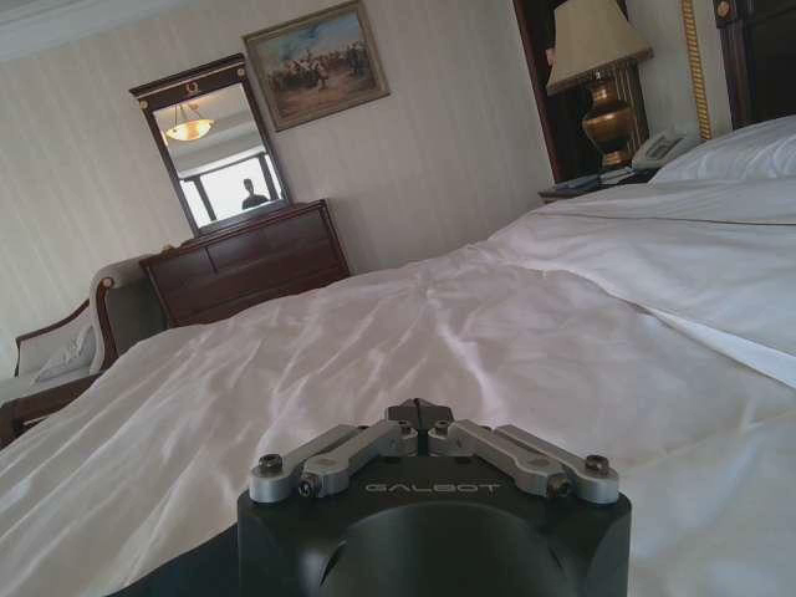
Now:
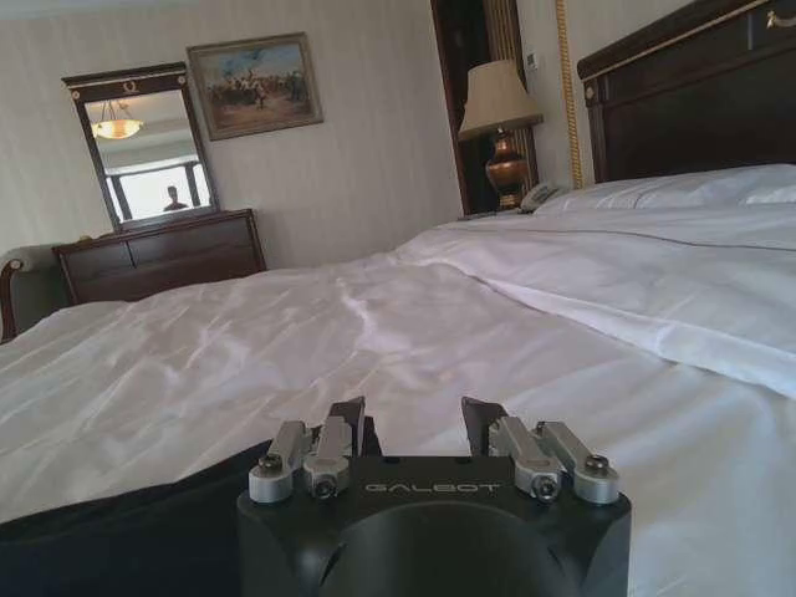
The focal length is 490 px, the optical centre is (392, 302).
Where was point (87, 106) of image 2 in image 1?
[156, 113]
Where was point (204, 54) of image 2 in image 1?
[261, 40]
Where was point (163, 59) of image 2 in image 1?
[221, 52]
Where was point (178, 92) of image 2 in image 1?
[239, 86]
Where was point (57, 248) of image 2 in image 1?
[144, 261]
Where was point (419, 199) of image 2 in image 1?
[502, 165]
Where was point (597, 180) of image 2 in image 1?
[736, 124]
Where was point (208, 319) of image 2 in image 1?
[281, 365]
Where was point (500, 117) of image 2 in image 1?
[597, 60]
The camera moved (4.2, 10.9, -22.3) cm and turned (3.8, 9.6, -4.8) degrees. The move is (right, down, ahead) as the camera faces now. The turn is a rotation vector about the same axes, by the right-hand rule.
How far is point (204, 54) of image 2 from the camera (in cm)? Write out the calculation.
Match in image 1: (261, 40)
Lens distortion: small
With the camera's turn undone = (261, 40) rotated by (-3.8, -9.6, 4.8) degrees = (197, 54)
Shift in x = 197 − 204 = -7 px, too small to triangulate
Estimated depth ≈ 325.2 cm
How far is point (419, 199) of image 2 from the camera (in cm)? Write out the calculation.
Match in image 1: (502, 165)
Lens distortion: small
With the camera's turn undone = (502, 165) rotated by (-3.8, -9.6, 4.8) degrees = (426, 208)
Shift in y = 208 − 199 = 9 px, too small to triangulate
Estimated depth ≈ 375.8 cm
